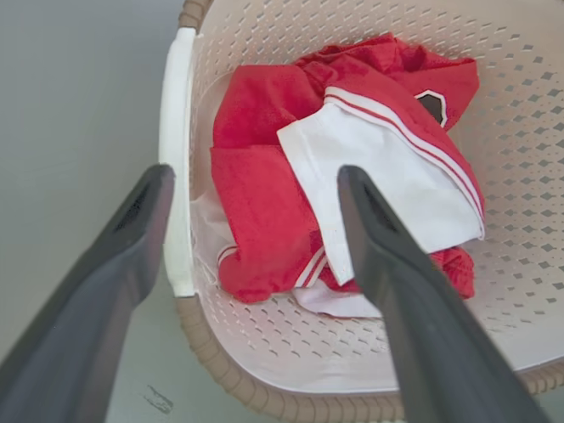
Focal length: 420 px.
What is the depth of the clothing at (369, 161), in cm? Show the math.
Physical span ≈ 14.6 cm
Edge pixels: (214, 182), (457, 150)
Span in pixels = √((457 - 214)² + (182 - 150)²) = 245 px
Depth = focal length × physical span / span in pixels = 420 × 14.6 / 245 = 25.0 cm
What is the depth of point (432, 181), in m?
0.235
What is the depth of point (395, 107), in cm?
23.7
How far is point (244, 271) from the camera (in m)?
0.225
